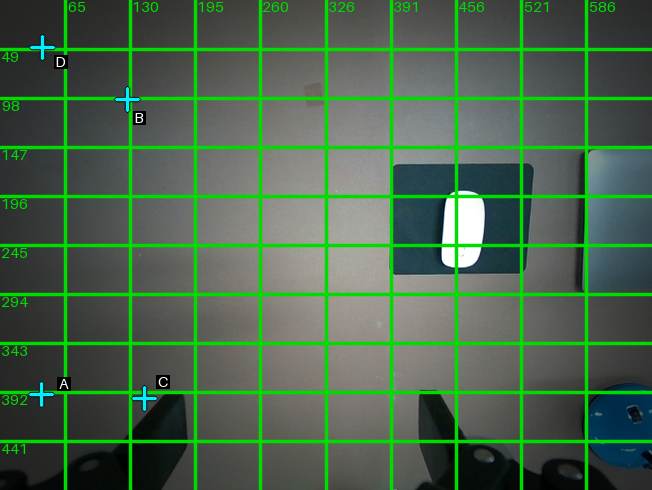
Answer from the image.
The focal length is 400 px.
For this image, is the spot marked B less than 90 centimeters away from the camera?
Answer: Yes.
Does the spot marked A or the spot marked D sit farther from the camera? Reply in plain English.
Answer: The spot marked A lies farther out.
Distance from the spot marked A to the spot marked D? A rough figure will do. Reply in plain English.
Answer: They're about 53 centimeters apart.
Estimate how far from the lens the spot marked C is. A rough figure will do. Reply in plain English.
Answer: 64 centimeters from the camera.
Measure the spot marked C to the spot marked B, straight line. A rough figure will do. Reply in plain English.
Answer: About 46 centimeters, straight-line.
